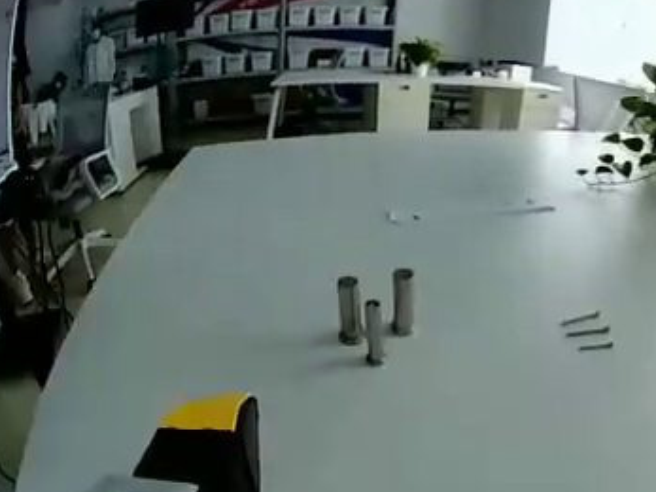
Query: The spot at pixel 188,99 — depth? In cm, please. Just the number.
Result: 516.4
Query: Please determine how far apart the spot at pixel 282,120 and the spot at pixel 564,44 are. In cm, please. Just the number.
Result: 333.6
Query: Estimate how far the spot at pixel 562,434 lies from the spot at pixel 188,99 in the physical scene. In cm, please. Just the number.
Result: 580.4
